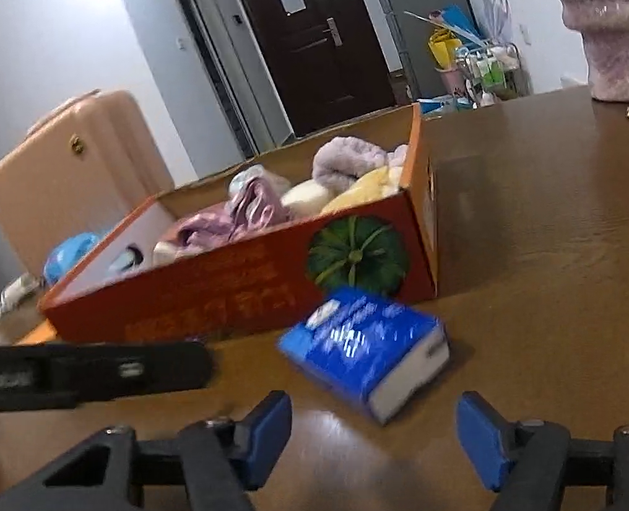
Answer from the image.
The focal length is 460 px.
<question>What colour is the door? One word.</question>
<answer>Brown</answer>
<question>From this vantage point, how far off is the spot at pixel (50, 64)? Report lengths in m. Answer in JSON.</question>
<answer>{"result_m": 2.64}</answer>
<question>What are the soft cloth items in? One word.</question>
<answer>Box</answer>
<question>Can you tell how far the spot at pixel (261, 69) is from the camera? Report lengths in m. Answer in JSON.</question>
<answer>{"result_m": 4.54}</answer>
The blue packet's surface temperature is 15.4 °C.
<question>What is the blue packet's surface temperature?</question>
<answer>The blue packet's surface temperature is 15.4 °C.</answer>
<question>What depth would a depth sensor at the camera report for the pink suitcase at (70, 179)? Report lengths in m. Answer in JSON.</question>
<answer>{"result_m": 0.62}</answer>
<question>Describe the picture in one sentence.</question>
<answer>A gripper reaches towards a blue and white packet on a brown table, beside a red cardboard box of soft cloth items, with a pink suitcase and a dark door behind.</answer>
